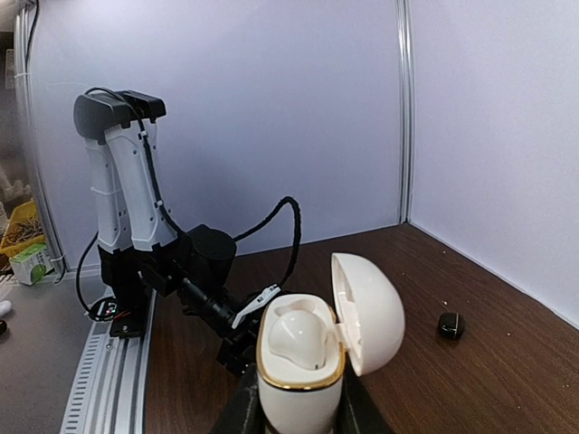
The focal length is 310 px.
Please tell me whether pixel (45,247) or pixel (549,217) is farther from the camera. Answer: pixel (45,247)
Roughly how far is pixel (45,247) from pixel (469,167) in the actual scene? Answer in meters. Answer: about 1.119 m
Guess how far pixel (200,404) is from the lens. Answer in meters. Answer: about 0.340 m
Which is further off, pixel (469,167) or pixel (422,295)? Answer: pixel (469,167)
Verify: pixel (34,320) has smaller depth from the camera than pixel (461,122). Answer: yes
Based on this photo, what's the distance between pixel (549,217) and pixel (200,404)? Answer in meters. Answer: about 0.675 m
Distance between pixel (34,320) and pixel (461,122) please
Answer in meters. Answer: about 1.072 m
